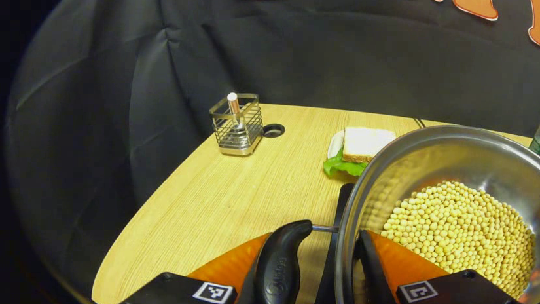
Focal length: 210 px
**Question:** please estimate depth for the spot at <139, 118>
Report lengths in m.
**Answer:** 0.497m

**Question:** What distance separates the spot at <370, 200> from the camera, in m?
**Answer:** 0.148m

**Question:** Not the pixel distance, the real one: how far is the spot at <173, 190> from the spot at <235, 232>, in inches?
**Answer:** 5.5in

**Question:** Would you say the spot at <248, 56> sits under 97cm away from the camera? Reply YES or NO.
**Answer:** YES

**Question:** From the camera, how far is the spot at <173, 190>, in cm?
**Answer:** 31.3cm

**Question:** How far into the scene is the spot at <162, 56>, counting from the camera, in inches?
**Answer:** 20.0in

